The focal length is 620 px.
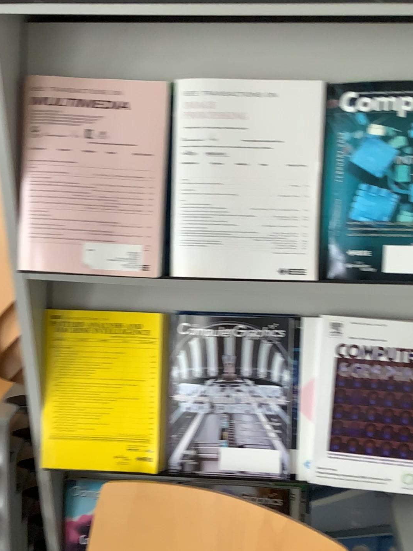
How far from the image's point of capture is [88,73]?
916 mm

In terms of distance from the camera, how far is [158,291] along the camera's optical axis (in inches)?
41.6

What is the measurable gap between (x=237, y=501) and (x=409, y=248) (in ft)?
1.52

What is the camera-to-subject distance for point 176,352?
3.41ft

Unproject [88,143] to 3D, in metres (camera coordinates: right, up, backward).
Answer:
(-0.17, 0.19, -0.88)

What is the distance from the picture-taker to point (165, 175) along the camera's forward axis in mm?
887

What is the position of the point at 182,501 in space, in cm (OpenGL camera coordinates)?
(-4, -36, -98)

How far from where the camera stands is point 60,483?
3.79 feet

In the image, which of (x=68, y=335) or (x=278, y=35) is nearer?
(x=278, y=35)

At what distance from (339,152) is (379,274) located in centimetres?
18

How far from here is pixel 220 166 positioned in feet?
2.87

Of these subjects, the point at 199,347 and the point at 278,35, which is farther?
the point at 199,347

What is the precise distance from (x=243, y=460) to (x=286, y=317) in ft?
0.83

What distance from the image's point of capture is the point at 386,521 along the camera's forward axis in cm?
117

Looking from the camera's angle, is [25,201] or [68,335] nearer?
[25,201]

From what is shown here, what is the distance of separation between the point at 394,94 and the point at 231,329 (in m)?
0.43

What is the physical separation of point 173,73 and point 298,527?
69 cm

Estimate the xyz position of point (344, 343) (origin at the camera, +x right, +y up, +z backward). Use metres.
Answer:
(0.23, -0.11, -1.02)

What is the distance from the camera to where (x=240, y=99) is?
2.86ft

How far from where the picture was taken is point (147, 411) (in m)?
1.04

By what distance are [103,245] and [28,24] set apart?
338 mm
